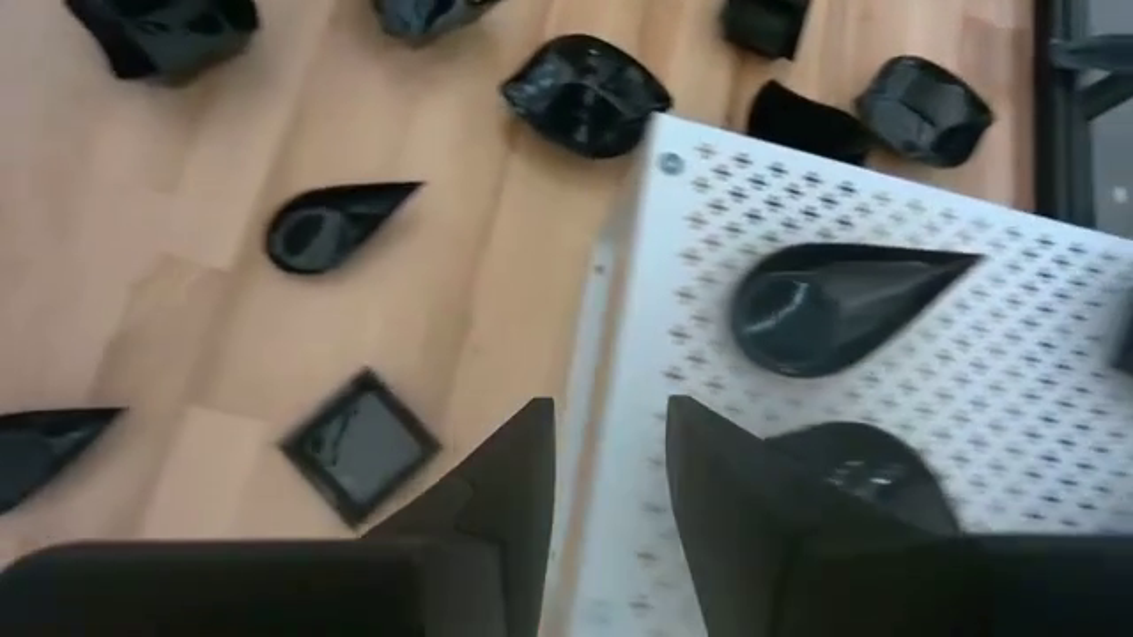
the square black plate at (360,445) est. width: 6.1cm.
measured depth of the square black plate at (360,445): 31.1cm.
